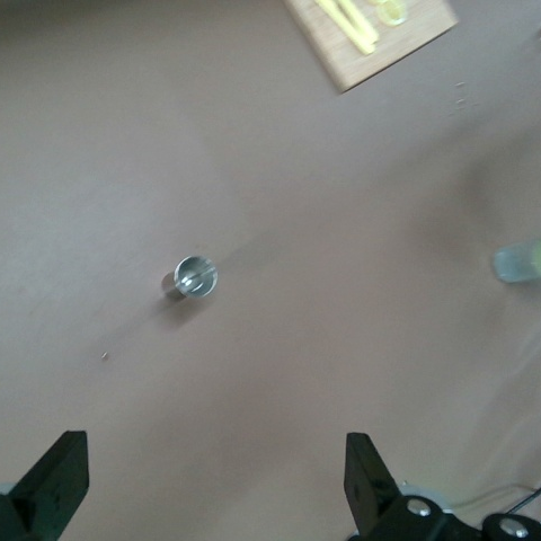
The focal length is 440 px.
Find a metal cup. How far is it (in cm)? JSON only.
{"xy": [193, 281], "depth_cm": 51.8}
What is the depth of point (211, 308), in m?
0.629
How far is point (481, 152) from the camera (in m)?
0.868
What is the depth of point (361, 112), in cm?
77.1
